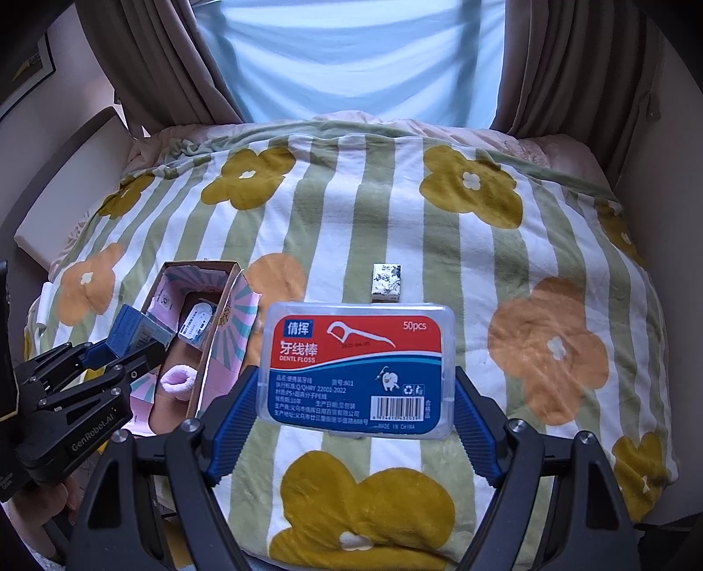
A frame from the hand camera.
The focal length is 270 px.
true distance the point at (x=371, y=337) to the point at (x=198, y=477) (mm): 75
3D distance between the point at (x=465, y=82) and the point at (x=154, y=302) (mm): 1160
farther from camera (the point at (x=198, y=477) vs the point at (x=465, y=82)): point at (x=465, y=82)
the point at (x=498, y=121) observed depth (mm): 660
